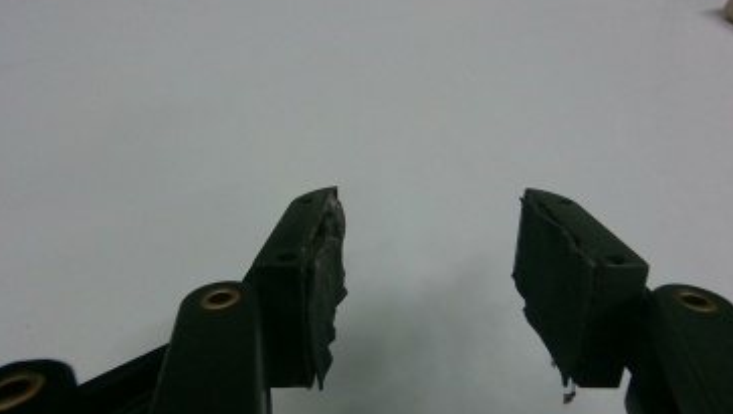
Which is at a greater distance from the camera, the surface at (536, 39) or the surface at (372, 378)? surface at (536, 39)
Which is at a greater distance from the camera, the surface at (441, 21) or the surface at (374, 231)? surface at (441, 21)
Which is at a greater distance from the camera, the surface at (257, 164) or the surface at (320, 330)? surface at (257, 164)
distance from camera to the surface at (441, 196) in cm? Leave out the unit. 18.9
